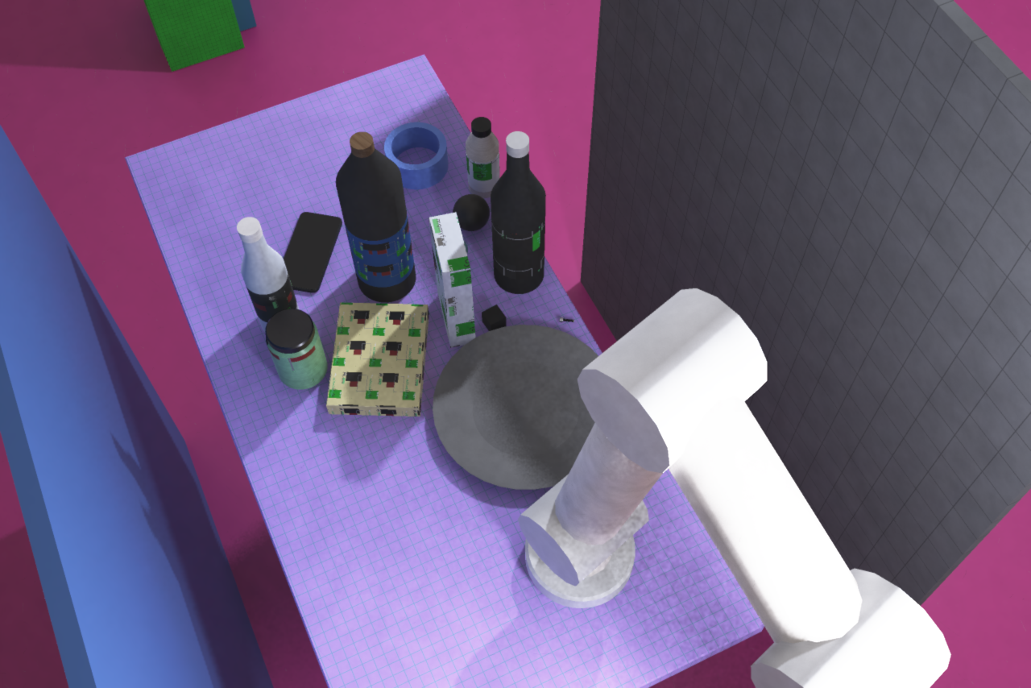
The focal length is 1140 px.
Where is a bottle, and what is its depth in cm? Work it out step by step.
Pixel: (518, 221)
Endpoints: (491, 212), (544, 212)
Apparent span = 544 - 491 = 53 px
True span: about 7.2 cm
Depth = focal length * true span / apparent span = 1140 * 7.2 / 53 = 154.9 cm
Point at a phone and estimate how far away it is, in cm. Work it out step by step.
Pixel: (311, 250)
Endpoints: (289, 243), (329, 258)
Apparent span = sqrt((329 - 289)^2 + (258 - 243)^2) = 43 px
True span: about 6.8 cm
Depth = focal length * true span / apparent span = 1140 * 6.8 / 43 = 180.3 cm
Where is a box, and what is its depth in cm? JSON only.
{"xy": [453, 279], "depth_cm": 150.5}
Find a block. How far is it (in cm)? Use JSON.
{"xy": [494, 318], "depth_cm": 164.7}
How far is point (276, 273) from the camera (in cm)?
154.6
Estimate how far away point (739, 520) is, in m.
0.908
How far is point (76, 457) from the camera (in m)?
1.226
